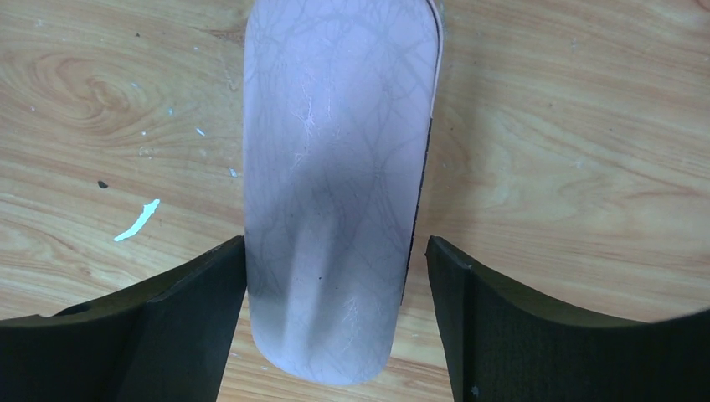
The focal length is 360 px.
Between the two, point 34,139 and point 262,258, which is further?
point 34,139

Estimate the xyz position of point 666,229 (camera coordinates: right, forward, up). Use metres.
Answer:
(0.133, 0.150, -0.013)

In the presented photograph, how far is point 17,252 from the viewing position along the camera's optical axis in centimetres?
17.8

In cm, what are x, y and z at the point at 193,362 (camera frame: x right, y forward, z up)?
(-4.3, 9.7, -4.4)

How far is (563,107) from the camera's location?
135 millimetres

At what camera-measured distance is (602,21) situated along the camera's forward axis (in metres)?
0.124

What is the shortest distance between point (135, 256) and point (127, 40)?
0.323 ft

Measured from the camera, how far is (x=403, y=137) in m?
0.112

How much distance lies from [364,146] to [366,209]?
21 millimetres

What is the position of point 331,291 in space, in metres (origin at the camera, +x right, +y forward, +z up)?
(-0.007, 0.127, -0.032)

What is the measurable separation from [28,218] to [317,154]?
0.158 m

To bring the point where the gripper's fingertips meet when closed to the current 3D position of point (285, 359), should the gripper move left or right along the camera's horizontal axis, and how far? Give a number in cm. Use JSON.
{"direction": "left", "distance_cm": 2.0}

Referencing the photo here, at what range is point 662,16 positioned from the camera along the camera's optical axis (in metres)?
0.122

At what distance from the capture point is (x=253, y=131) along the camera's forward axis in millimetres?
117

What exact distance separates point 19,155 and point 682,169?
0.917ft

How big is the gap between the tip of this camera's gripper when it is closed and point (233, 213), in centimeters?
5.1

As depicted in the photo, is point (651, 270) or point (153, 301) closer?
point (153, 301)

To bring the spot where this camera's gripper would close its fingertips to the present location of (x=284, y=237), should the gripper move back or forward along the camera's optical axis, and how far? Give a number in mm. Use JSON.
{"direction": "back", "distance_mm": 26}

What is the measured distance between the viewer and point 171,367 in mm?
85

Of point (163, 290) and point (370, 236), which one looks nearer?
point (163, 290)

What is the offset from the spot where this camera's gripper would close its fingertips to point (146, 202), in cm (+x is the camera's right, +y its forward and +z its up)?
(-8.7, 1.4, 1.8)

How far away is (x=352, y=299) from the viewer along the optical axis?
0.129 m

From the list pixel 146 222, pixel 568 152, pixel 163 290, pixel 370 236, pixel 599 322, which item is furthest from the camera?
pixel 146 222

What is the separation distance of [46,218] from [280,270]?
0.422ft

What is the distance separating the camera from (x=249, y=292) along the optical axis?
141mm

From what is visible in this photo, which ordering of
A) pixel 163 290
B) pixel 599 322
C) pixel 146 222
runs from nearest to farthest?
pixel 599 322, pixel 163 290, pixel 146 222

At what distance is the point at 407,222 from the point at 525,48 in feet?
0.250
